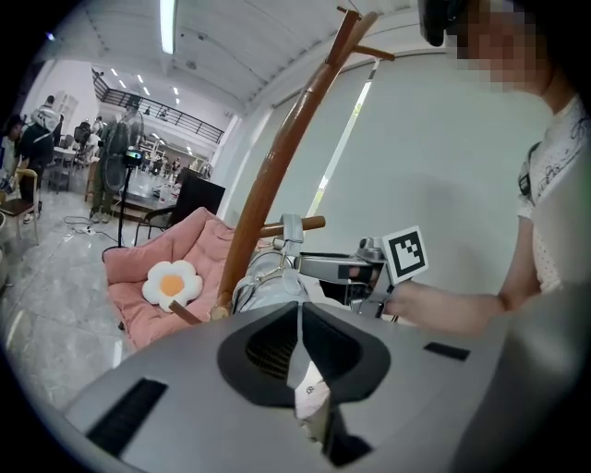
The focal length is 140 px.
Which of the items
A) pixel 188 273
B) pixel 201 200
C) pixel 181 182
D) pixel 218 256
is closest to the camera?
pixel 188 273

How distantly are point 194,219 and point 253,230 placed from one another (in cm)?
91.2

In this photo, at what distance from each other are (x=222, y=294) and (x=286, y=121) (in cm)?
24.5

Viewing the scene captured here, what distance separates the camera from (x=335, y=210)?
0.648 meters

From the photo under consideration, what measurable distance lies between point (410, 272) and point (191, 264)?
990 millimetres

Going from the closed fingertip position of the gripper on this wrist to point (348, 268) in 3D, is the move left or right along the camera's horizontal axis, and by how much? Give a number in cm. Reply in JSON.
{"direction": "right", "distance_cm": 5.9}

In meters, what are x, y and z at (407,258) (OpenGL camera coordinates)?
(0.144, -0.030, -0.153)

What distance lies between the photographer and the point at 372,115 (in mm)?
586

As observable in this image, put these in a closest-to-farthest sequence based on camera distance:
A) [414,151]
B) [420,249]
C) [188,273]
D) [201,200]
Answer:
[420,249], [414,151], [188,273], [201,200]

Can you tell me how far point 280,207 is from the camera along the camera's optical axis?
3.181 feet

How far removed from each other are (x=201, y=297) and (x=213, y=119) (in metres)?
6.624

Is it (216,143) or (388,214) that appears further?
(216,143)

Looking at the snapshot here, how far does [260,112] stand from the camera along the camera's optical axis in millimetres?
1737

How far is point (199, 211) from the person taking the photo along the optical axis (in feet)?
2.814

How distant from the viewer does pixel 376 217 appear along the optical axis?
50.7 centimetres

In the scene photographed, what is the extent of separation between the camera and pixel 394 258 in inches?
6.13

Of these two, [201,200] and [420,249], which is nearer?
[420,249]

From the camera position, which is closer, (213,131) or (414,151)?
(414,151)

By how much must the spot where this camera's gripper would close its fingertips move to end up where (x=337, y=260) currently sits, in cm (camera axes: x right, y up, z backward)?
(4.6, 2.0, -7.2)

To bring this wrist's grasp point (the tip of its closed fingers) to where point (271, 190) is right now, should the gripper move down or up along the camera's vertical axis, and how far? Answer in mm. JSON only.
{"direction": "up", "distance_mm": 107}

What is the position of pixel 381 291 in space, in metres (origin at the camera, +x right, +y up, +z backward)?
(0.110, -0.073, -0.159)

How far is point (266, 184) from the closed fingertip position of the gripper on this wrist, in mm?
131

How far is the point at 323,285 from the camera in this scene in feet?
0.771

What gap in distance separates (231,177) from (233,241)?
2.124 metres

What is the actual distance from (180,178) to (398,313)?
12.088 ft

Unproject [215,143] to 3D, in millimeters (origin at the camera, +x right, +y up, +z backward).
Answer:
(-3352, 3779, -4638)

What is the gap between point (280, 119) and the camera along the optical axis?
4.756 feet
